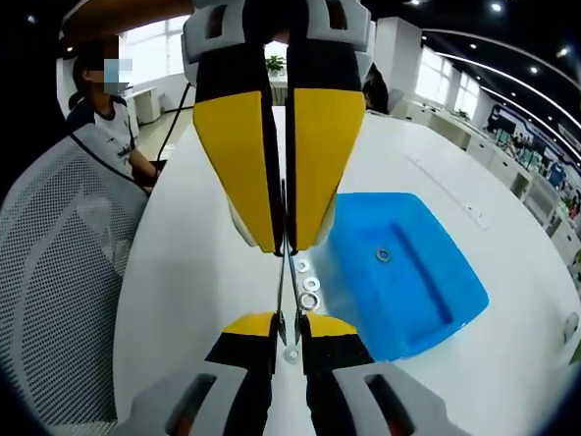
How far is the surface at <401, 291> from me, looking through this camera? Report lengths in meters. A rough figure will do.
0.18m
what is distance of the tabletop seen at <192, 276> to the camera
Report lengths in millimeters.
183mm
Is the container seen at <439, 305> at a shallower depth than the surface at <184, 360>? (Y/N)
N
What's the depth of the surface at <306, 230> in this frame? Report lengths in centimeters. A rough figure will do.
6cm
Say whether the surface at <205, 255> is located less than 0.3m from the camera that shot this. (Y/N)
Y
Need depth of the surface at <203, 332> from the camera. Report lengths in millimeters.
143mm
